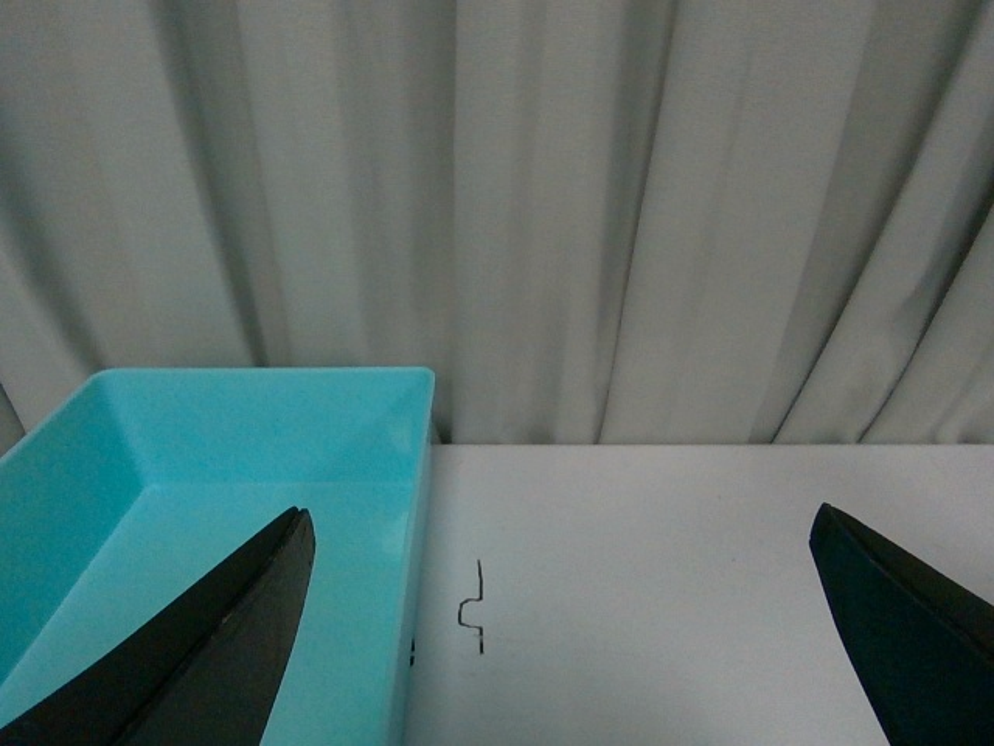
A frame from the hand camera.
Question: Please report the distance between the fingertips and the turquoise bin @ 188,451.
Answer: 44.4 cm.

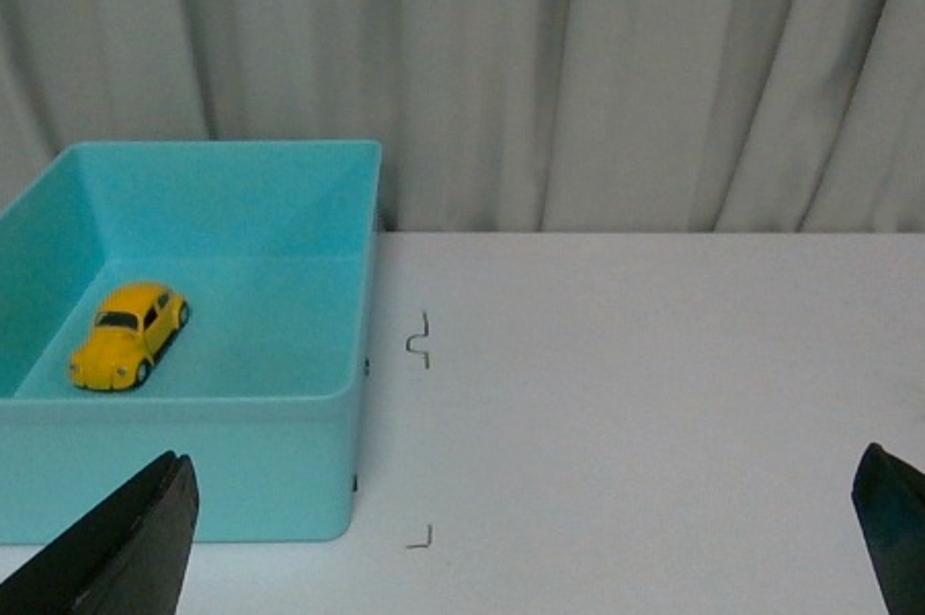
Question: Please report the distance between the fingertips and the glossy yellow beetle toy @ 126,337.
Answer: 44.4 cm.

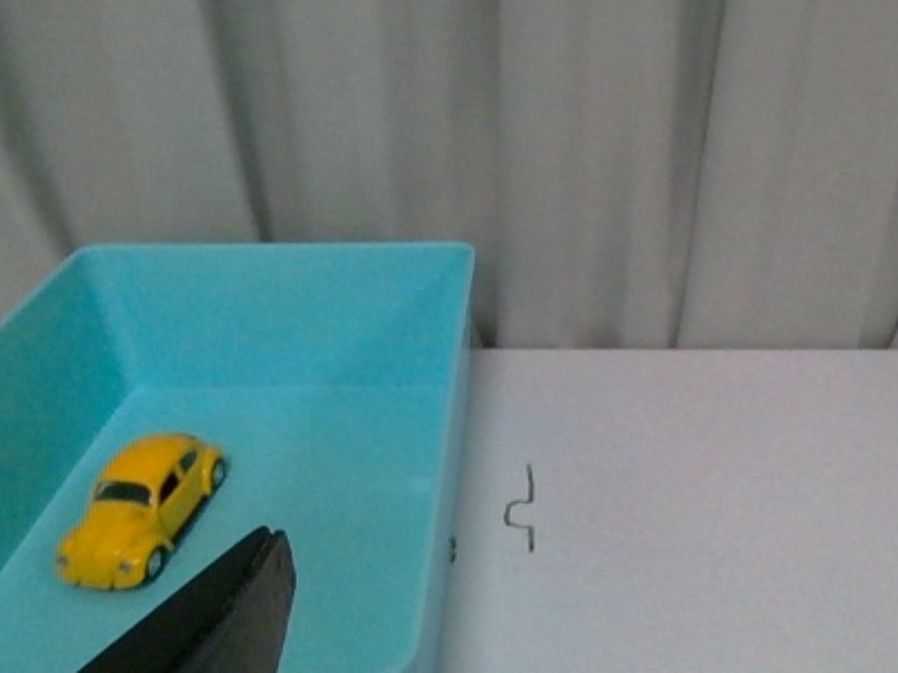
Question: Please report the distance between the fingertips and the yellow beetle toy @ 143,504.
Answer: 39.6 cm.

